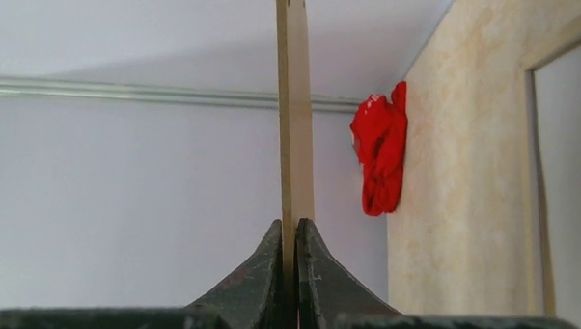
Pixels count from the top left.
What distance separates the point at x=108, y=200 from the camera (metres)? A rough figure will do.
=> Maybe 0.92 metres.
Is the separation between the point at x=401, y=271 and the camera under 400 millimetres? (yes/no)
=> No.
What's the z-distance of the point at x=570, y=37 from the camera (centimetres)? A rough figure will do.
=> Maybe 33 centimetres.
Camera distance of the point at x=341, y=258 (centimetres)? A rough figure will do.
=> 91 centimetres from the camera.
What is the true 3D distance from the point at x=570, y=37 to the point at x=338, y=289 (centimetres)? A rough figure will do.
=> Roughly 35 centimetres.
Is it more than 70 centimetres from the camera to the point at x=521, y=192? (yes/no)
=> No.
